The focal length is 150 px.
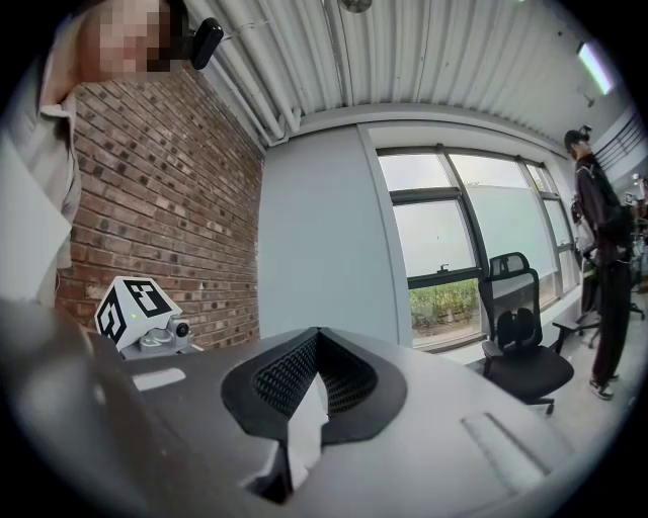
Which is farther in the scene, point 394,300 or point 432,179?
point 432,179

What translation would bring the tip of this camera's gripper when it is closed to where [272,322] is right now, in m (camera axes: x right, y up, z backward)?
(-0.378, -0.489, -1.013)

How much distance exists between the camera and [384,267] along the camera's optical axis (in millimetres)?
1020

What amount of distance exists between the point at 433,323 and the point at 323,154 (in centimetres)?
192.0

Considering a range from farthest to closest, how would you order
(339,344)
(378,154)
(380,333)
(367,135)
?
1. (378,154)
2. (367,135)
3. (380,333)
4. (339,344)

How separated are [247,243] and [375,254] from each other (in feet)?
3.203

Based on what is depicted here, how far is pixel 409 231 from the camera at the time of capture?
1.319m

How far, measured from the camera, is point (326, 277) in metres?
1.094

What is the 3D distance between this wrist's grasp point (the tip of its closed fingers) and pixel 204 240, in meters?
0.923

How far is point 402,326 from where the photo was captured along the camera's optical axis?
911 millimetres

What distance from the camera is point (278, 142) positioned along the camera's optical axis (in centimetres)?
130.1

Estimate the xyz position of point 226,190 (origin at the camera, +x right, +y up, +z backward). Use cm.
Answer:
(-67.0, 44.5, -93.1)

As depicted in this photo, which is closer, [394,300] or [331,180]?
[394,300]

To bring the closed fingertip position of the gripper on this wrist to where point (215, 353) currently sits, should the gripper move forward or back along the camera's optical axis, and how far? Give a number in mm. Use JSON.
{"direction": "back", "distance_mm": 48}

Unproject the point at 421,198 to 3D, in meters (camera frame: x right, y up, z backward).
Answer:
(0.995, 0.548, -1.314)

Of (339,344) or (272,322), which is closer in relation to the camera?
(339,344)

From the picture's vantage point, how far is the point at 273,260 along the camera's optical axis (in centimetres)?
121.7

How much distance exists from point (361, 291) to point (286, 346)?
100.5 centimetres

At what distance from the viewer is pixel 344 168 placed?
1252 millimetres

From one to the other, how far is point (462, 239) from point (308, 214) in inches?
59.42

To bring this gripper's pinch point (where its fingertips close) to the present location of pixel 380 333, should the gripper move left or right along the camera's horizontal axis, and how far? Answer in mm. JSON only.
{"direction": "right", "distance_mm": 406}

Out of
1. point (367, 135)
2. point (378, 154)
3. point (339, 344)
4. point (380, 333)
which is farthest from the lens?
point (378, 154)

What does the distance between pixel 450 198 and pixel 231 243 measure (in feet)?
6.694

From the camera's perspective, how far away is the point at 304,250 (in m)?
1.173

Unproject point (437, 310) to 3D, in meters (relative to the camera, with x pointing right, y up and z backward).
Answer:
(1.082, -0.525, -1.174)

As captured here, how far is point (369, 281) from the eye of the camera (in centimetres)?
102.4

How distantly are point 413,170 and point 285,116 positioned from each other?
1.445 m
